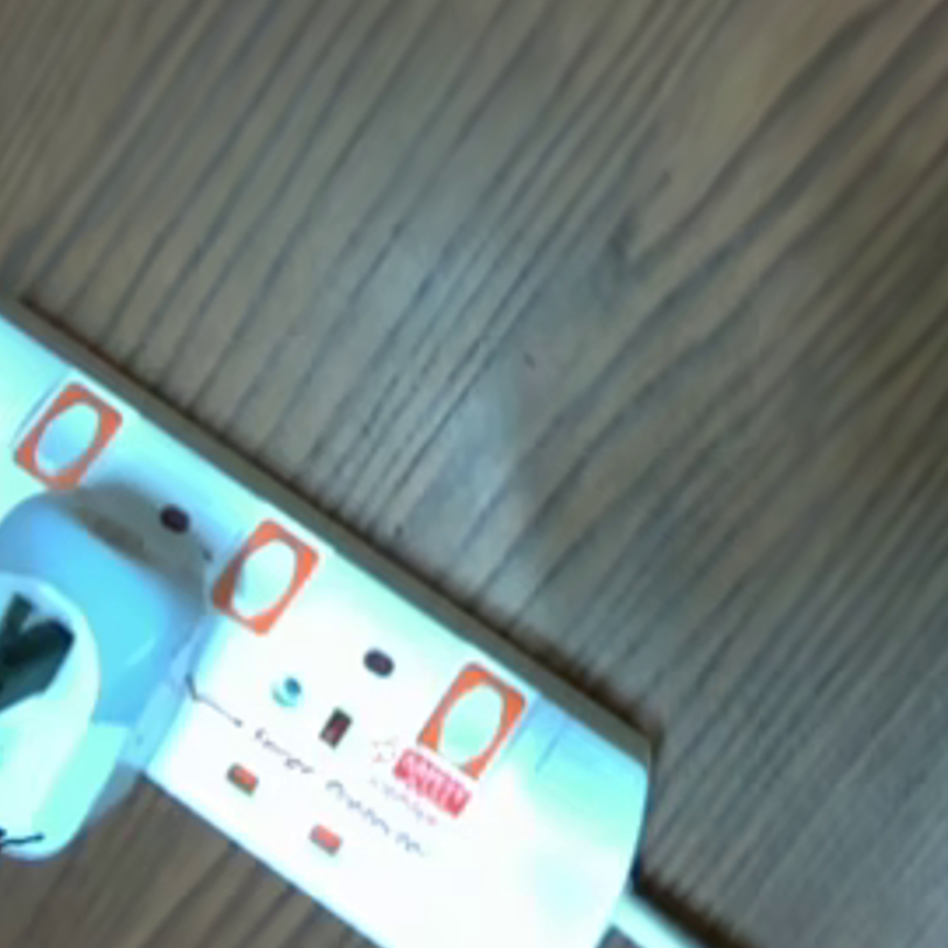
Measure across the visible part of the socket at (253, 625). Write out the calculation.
Real span ≈ 6.7 cm
Opposite edges: (147, 773), (327, 523)
Span in the image = √((327 - 147)² + (773 - 523)²) = 308 px
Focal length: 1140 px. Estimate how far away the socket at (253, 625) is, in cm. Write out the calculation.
Depth = focal length × real span / span in the image = 1140 × 6.7 / 308 = 24.8 cm
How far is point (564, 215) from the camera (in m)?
0.253
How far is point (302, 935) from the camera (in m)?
0.273
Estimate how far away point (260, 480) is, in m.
0.259
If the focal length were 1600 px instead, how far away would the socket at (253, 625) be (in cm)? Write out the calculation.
Depth = focal length × real span / span in the image = 1600 × 6.7 / 308 = 34.8 cm
